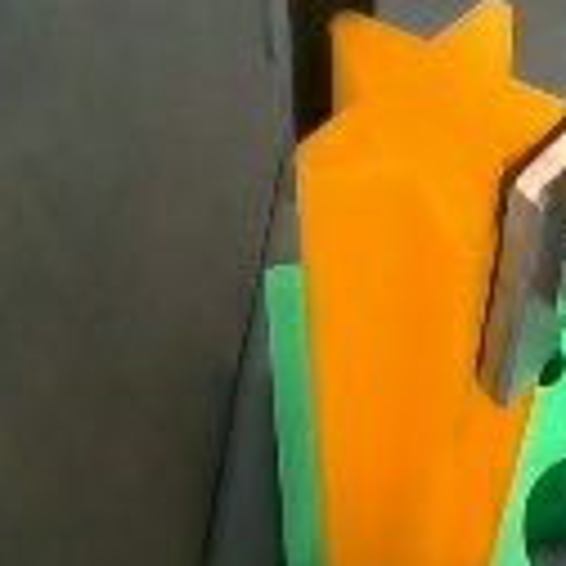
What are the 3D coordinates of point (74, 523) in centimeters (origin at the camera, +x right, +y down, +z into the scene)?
(-7.7, 6.7, 26.5)

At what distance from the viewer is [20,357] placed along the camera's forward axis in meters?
0.272

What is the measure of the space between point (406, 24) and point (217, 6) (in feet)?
0.470

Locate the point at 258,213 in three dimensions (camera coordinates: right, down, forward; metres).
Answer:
(-0.012, -0.028, 0.396)

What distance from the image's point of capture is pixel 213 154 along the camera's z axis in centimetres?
38.3

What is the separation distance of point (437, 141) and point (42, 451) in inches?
7.44

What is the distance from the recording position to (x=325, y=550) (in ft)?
0.667

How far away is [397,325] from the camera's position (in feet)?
0.484

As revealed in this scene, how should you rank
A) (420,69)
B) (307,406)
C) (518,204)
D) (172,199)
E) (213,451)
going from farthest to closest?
1. (172,199)
2. (213,451)
3. (307,406)
4. (420,69)
5. (518,204)

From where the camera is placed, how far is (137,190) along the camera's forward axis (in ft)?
1.110

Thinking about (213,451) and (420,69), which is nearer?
(420,69)

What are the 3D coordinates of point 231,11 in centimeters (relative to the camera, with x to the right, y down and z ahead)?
(-2.8, -11.7, 43.2)

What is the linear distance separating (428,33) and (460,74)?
367 millimetres

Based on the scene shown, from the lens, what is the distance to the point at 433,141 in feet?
0.436

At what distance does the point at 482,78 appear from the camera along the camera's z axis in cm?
14.1

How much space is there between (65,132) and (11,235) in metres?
0.049

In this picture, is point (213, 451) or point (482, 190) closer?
point (482, 190)

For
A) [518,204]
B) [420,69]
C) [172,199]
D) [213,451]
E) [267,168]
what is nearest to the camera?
[518,204]

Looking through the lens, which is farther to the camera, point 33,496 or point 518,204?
point 33,496

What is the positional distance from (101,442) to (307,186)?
175 mm

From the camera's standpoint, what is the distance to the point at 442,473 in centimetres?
15.4

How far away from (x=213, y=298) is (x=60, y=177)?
0.081m

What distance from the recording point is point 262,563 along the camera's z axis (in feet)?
0.978
